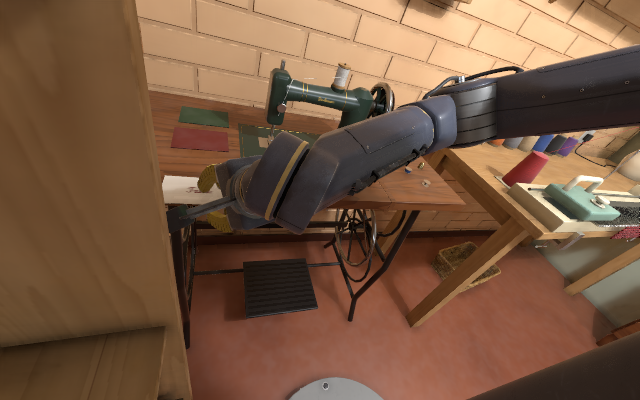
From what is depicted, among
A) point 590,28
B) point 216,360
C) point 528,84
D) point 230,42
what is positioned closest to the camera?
point 528,84

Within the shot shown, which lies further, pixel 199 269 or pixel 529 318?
pixel 529 318

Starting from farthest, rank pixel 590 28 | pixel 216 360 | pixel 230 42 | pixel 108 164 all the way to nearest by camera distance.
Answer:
pixel 590 28
pixel 216 360
pixel 230 42
pixel 108 164

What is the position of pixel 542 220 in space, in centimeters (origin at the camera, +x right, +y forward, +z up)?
(63.1, 72.5, -5.8)

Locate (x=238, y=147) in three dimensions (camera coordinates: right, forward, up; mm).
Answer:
(-201, 631, 129)

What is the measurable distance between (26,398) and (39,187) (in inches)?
8.66

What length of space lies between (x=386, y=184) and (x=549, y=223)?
46.9 centimetres

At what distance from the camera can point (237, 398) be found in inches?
34.20

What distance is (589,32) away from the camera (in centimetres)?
101.8

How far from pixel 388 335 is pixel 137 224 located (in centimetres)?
125.3

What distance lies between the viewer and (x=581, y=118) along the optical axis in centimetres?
32.7

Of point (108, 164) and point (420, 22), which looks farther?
point (420, 22)

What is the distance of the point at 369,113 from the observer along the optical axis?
2.362 feet

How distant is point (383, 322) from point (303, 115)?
1012 millimetres

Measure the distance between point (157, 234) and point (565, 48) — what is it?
1.55 m

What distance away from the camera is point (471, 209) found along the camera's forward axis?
1.72 metres

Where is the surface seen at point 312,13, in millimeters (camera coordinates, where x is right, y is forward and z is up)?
(-22, 740, 540)

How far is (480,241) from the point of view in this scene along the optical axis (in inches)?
76.87

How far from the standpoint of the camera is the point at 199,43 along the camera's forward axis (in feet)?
2.37

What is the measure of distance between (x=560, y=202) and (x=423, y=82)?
0.60 meters

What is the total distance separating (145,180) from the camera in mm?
167

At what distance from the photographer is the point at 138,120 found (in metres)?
0.14

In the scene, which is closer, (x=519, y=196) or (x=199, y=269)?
(x=519, y=196)
